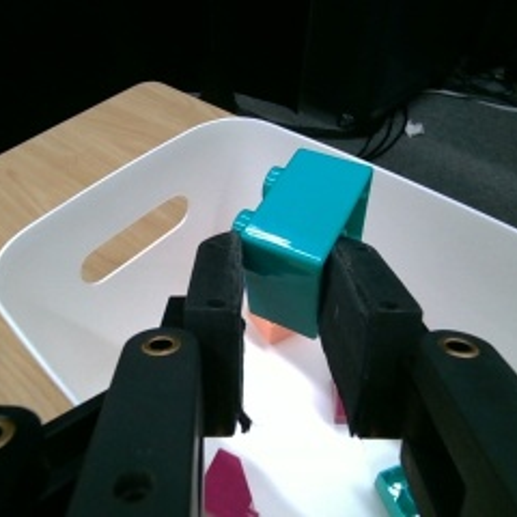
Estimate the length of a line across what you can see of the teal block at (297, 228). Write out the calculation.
Actual size: about 4.9 cm
Opposite edges: (259, 316), (330, 155)
Size in the image = sqrt((330 - 259)^2 + (316 - 155)^2) = 176 px
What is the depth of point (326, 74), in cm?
156.9
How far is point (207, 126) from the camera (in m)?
0.282
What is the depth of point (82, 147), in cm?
53.3
